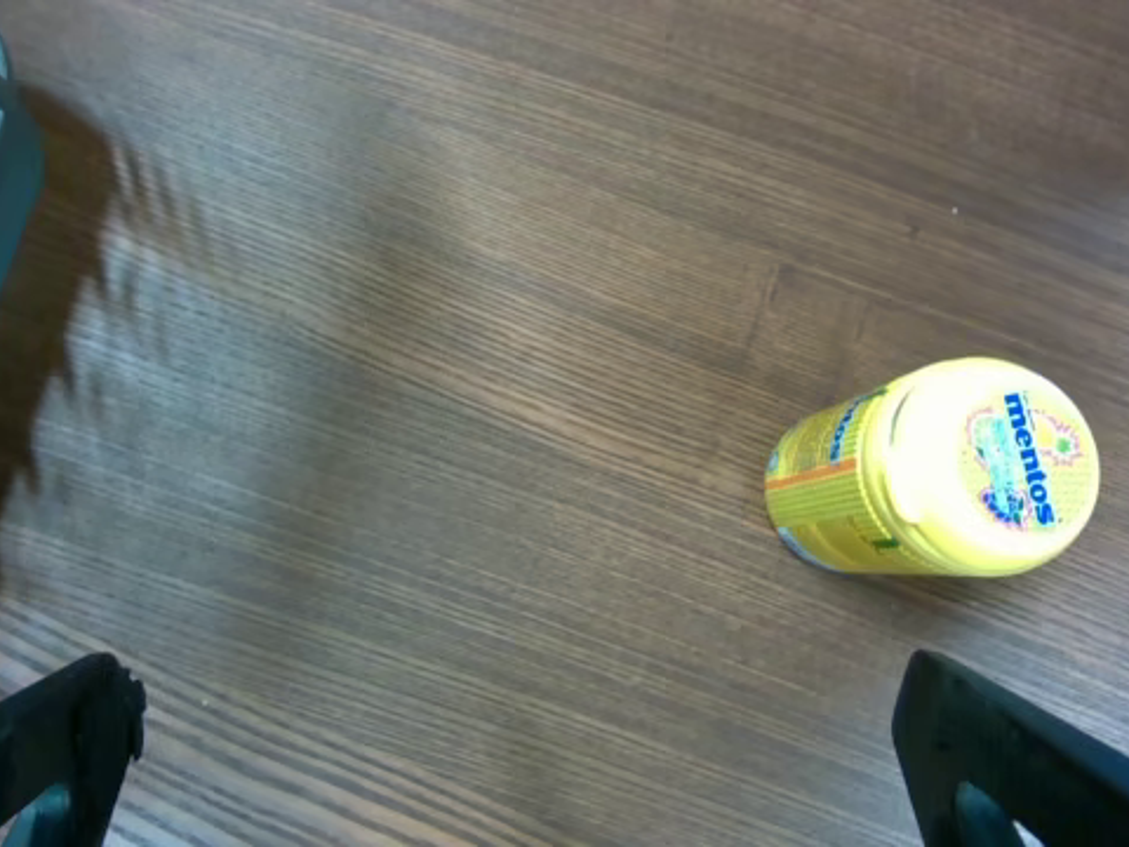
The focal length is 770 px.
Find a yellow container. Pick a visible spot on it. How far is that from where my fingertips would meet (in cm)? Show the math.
Where the fingertips would meet: pixel (508, 695), depth ~ 9.5 cm
Yellow container: pixel (934, 478), depth ~ 18.4 cm
Forward = object depth - fingertip depth = 18.4 - 9.5 = 8.9 cm
Right of the fingertips ~ 10.3 cm
Down from the fingertips ~ -2.1 cm
Straight-line distance = sqrt(forward**2 + right**2 + down**2) = sqrt(8.9**2 + 10.3**2 + (-2.1)**2) = 13.8 cm
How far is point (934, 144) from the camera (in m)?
0.309
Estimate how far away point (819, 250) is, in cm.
29.7
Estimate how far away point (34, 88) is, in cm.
28.8
